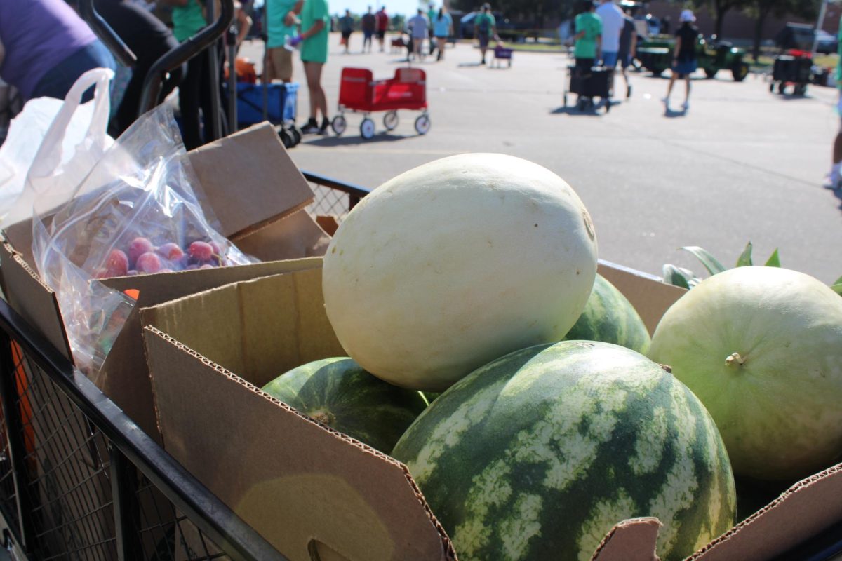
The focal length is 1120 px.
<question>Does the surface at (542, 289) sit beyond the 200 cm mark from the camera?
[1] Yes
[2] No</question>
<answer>[2] No</answer>
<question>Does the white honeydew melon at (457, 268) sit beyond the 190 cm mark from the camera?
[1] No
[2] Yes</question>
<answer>[1] No</answer>
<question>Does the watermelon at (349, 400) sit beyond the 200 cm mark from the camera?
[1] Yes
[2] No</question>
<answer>[2] No</answer>
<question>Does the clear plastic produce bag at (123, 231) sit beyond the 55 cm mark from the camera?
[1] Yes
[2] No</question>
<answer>[1] Yes</answer>
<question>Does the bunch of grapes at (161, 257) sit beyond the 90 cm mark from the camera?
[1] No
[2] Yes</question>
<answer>[2] Yes</answer>
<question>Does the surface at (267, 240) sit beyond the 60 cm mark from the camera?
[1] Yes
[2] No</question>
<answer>[1] Yes</answer>
